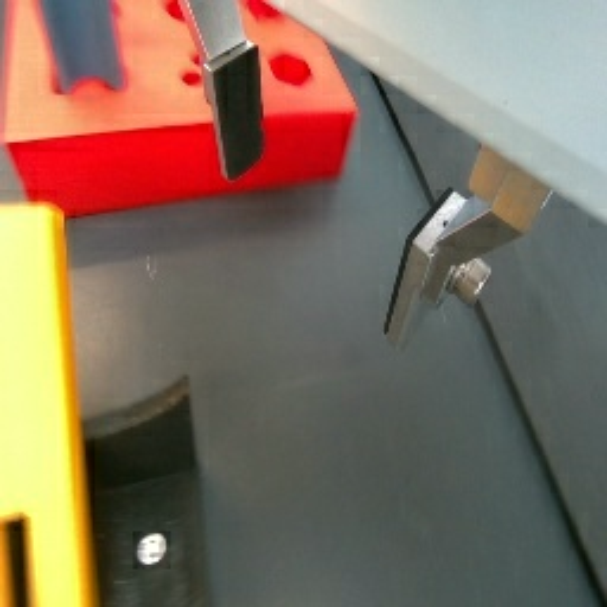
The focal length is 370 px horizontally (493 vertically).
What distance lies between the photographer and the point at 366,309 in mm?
261

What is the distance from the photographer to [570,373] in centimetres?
22.9

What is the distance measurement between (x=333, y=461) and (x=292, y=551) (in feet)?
0.14

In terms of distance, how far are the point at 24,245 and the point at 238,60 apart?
0.09 meters

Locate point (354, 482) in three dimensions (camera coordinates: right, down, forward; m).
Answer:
(0.032, 0.075, 0.207)

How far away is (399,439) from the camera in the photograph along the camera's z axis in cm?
22.3

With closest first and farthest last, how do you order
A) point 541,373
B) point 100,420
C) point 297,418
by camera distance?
1. point 100,420
2. point 297,418
3. point 541,373

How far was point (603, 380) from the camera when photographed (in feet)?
0.71

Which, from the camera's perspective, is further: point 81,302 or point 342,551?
point 81,302

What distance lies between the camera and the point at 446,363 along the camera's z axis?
0.25m

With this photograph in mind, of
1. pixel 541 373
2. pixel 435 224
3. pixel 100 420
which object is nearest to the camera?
pixel 435 224

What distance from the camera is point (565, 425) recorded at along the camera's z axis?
22.4cm

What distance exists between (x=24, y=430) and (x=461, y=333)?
0.26 m

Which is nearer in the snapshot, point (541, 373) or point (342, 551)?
point (342, 551)

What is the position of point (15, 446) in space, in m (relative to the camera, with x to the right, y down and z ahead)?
(-0.091, 0.035, 0.118)

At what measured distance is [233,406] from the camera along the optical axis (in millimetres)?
213

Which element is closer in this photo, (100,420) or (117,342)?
(100,420)

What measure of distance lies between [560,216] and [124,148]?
293 mm

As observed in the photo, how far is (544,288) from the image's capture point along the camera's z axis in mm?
249

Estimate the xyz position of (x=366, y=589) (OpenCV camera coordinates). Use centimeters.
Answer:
(3.5, 10.8, 18.4)

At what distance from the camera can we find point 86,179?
0.23 metres

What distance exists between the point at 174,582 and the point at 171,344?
0.10 meters

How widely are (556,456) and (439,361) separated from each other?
3.07 inches
